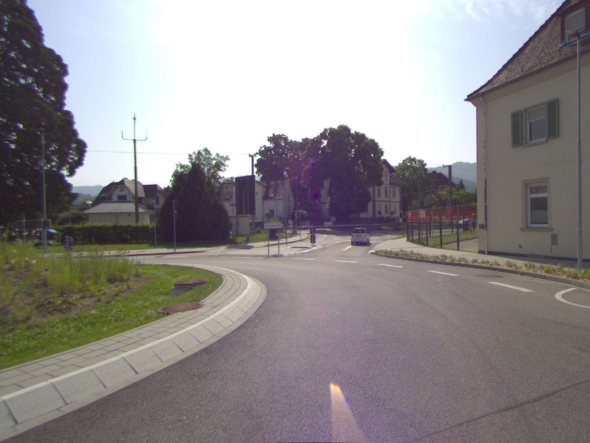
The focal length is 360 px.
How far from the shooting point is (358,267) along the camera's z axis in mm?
12507

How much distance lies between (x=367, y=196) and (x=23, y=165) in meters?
50.4

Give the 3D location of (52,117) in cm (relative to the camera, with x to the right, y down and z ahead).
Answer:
(-2044, -841, 3218)

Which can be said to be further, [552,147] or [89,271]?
[552,147]

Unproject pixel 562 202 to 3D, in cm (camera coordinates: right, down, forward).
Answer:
(1219, -81, 1578)

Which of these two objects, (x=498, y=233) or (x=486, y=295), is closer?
(x=486, y=295)

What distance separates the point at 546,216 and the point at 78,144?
38604 millimetres

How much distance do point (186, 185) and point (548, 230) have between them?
30705mm

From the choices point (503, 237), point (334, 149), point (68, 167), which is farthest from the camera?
point (334, 149)

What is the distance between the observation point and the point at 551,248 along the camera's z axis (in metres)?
16.3

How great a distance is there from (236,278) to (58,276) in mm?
3598

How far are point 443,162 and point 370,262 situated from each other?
53305mm

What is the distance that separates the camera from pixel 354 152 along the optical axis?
216 feet

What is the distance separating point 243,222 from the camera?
1717 inches

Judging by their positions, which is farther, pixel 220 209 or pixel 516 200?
pixel 220 209

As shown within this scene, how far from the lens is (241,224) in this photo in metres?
43.6

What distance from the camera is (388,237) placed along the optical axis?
116 feet

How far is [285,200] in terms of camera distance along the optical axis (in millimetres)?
77421

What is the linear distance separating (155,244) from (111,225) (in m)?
8.04

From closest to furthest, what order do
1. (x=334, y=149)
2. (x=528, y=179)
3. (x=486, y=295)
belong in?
(x=486, y=295)
(x=528, y=179)
(x=334, y=149)

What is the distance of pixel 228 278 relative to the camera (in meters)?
9.08

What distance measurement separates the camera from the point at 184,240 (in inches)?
1315

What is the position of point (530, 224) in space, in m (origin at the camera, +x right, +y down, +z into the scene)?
(11.64, 0.14, 17.23)
